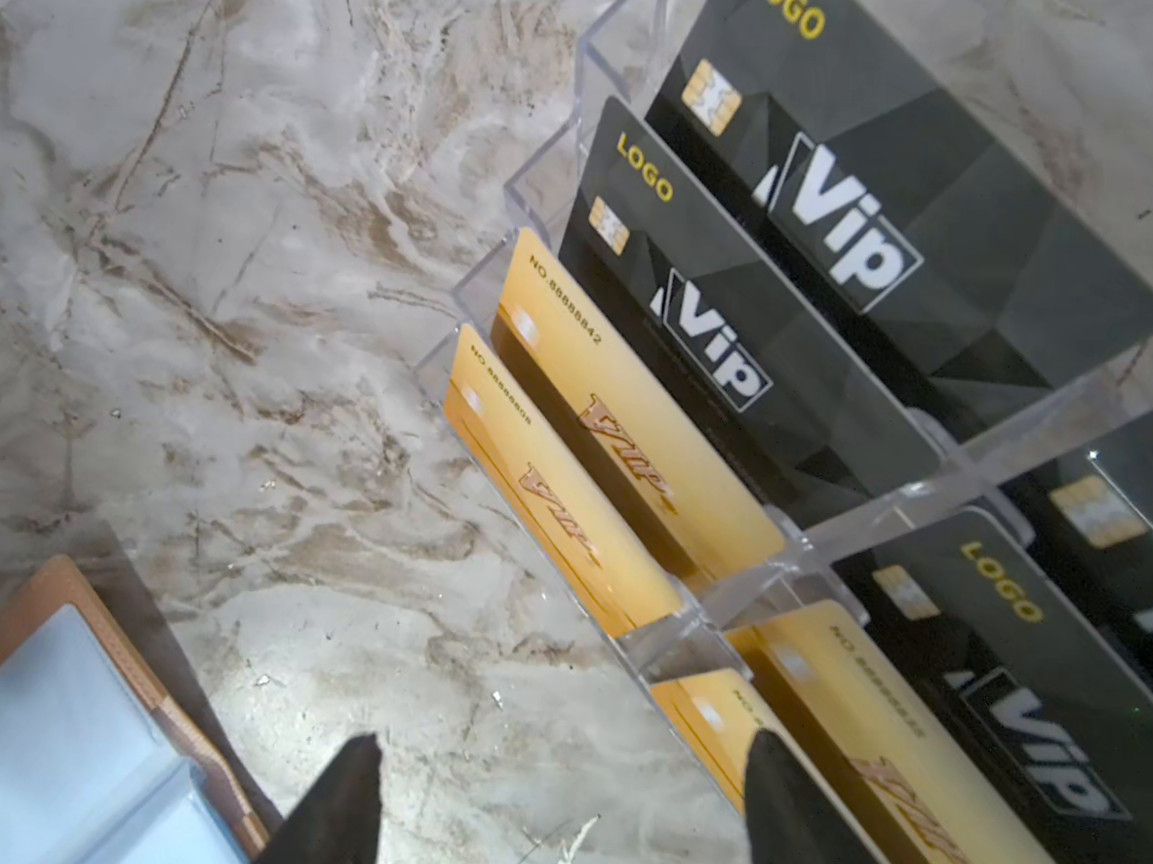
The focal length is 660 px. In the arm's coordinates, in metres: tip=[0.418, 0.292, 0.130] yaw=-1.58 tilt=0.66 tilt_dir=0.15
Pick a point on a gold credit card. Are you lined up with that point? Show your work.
Gold credit card: at (534, 468)
Going straight down, the gripper lands at: (611, 651)
Offset right in the picture: about -0.019 m
Offset up in the picture: about 0.048 m
Picture right, in the arm's axes = (cos(yaw), sin(yaw)) = (cos(-1.58), sin(-1.58)) = (-0.009, -1.000)
Picture up, in the arm's axes = (-sin(yaw), cos(yaw)) = (1.000, -0.009)
Move = offset right * picture right + offset up * picture up = -0.019 * (-0.009, -1.000) + 0.048 * (1.000, -0.009) = (0.048, 0.019) m
Goal = tip + move = (0.418, 0.292) + (0.048, 0.019) = (0.466, 0.311) m
Length of the move = sqrt(0.048^2 + 0.019^2) = 0.052 m
Lined up (within 0.02 m)? 0.052 >= 0.02, so no
